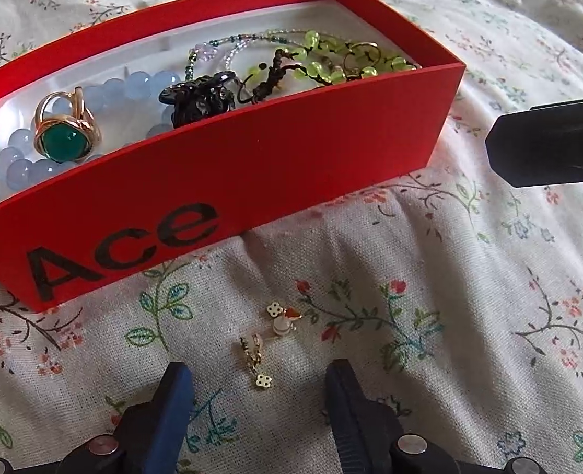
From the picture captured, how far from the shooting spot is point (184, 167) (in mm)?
104

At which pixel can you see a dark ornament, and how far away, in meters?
[199,100], 0.108 meters

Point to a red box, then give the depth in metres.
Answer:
(261,165), 0.119 metres

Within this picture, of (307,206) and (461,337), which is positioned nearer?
(461,337)

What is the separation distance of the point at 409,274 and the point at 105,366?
0.356 feet

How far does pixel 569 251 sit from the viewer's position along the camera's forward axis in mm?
150

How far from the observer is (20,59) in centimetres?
12.2

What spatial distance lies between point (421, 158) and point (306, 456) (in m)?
0.125

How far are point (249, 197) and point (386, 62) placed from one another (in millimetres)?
73

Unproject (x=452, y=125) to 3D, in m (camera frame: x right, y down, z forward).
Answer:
(0.089, -0.062, 0.192)

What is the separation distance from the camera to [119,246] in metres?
0.117

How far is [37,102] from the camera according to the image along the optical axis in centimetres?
13.2

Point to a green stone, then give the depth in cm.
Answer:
(66, 137), 10.8 cm

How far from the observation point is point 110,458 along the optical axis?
0.208ft

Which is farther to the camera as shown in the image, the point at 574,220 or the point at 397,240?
the point at 574,220

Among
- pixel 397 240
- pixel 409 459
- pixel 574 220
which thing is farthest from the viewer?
pixel 574 220

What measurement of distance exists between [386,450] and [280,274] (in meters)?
0.075

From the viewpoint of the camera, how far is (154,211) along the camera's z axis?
11.2cm

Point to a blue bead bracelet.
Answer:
[21, 165]

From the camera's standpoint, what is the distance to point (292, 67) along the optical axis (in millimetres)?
128

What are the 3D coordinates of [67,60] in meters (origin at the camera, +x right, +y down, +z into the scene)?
(-0.096, -0.080, 0.136)
